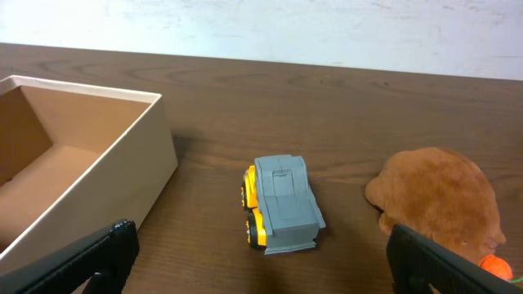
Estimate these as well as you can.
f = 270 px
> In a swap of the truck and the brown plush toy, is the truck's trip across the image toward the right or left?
Right.
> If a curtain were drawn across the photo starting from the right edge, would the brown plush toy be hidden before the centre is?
Yes.
